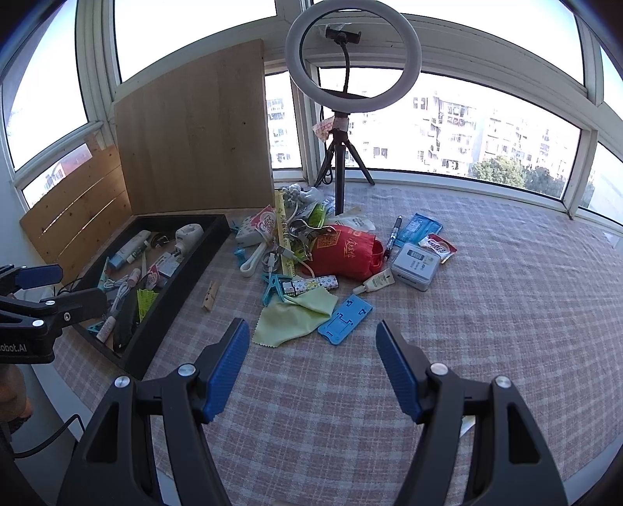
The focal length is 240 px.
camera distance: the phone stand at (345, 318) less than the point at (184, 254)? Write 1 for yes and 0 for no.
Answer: 1
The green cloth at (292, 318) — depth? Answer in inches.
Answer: I'd estimate 12.3 inches.
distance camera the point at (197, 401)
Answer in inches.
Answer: Somewhere near 2.5 inches.
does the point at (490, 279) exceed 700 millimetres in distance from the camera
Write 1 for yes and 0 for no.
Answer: 0
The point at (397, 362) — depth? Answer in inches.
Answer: That's 3.3 inches.
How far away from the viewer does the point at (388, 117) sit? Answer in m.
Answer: 0.504 metres.
